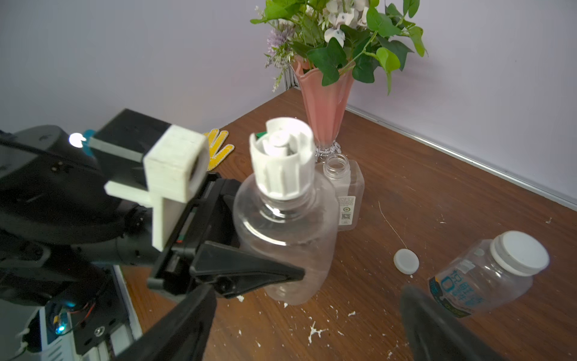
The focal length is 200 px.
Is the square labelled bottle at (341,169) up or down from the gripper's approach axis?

Down

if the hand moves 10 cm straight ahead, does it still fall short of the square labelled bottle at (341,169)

Yes

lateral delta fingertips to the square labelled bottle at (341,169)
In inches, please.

Right: 2.7 in

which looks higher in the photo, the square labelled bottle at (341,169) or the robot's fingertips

The square labelled bottle at (341,169)

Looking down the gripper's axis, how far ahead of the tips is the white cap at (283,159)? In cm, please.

2.3 cm

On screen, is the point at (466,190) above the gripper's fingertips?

Yes

